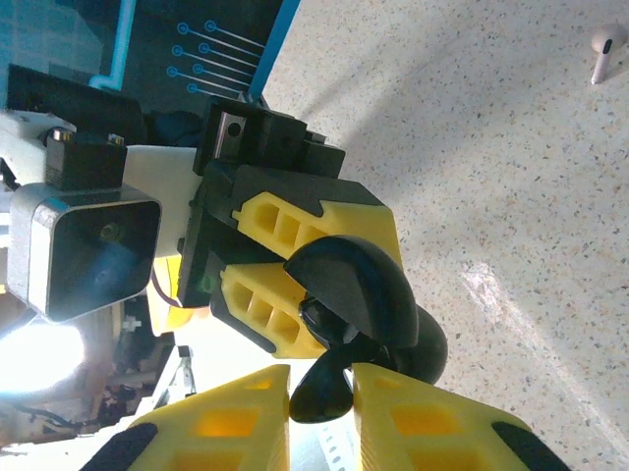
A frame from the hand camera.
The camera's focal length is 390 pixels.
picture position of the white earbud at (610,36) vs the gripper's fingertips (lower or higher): Higher.
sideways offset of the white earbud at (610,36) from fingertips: Right by 17.0 cm.
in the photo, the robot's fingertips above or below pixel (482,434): Above.
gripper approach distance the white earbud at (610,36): 18.4 cm.
